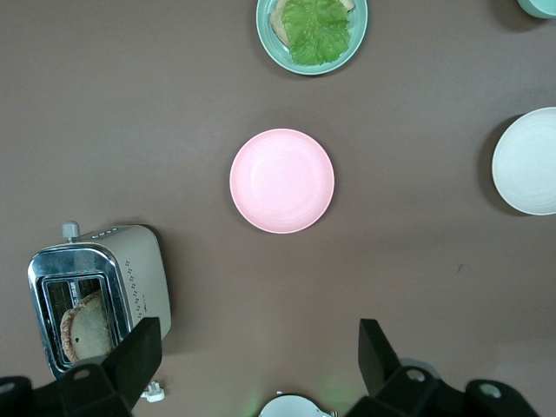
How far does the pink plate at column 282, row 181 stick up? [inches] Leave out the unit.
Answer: 0.6
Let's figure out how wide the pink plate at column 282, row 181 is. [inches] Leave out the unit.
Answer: 7.9
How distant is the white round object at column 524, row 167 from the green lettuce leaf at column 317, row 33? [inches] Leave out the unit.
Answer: 17.7
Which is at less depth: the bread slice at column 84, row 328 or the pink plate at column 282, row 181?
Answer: bread slice
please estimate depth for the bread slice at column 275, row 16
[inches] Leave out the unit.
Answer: 23.4
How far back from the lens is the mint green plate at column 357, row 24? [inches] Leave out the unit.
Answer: 23.7
